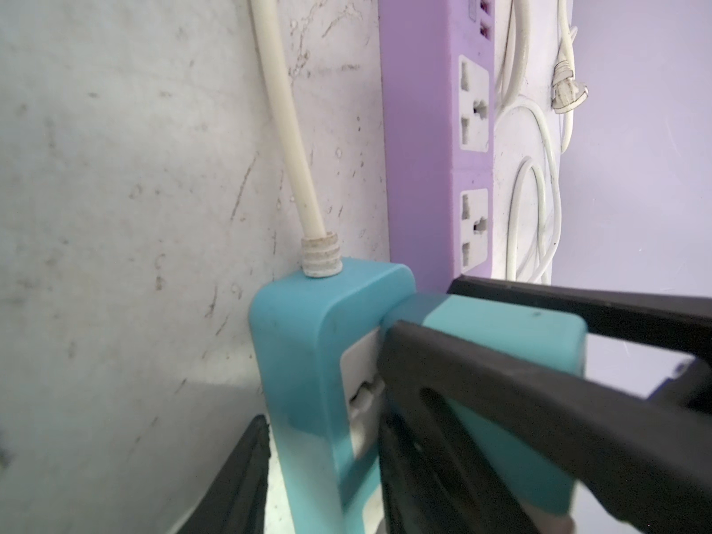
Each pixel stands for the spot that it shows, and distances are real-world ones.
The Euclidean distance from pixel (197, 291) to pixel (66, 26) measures 6 cm.
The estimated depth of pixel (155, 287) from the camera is 7 cm.
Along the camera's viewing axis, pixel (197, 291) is 8 cm out.
